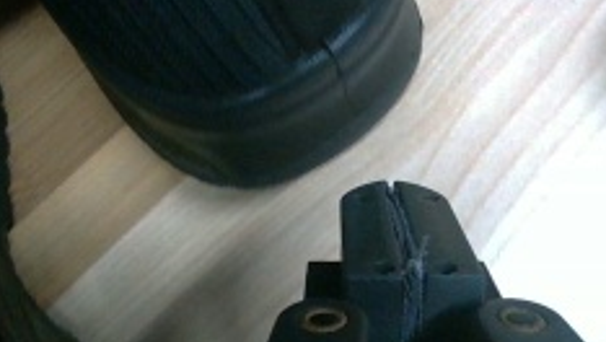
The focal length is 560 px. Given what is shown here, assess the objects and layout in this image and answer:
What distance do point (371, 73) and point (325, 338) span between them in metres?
0.077

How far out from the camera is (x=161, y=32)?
111 millimetres

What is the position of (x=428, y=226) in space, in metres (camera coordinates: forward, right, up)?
(0.091, 0.021, -0.009)

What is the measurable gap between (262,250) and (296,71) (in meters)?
0.063

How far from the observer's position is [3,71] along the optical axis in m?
0.187

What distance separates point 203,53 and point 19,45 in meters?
0.106

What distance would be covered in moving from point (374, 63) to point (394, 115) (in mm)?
44

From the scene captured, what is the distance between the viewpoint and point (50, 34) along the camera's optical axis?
0.621ft

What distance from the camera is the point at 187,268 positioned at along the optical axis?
16.4 centimetres

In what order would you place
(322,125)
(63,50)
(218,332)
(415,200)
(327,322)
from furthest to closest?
(63,50) > (218,332) > (322,125) > (415,200) > (327,322)

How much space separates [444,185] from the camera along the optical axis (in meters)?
0.164

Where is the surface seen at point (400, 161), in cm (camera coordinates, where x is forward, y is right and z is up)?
(16.7, 2.9, 0.3)

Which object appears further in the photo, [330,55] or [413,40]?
[413,40]

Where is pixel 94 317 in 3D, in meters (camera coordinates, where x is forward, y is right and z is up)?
(0.161, -0.059, -0.042)

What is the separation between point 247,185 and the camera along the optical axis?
0.486 ft

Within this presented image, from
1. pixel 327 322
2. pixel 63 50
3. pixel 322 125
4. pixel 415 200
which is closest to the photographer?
pixel 327 322

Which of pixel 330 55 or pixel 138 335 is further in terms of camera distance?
pixel 138 335

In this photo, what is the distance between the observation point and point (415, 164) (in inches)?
6.56

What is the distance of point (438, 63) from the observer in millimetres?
176

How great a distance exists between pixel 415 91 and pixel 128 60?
0.292 feet

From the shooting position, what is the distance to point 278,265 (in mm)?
161

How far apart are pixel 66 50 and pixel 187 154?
0.240ft

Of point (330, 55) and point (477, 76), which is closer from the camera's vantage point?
point (330, 55)
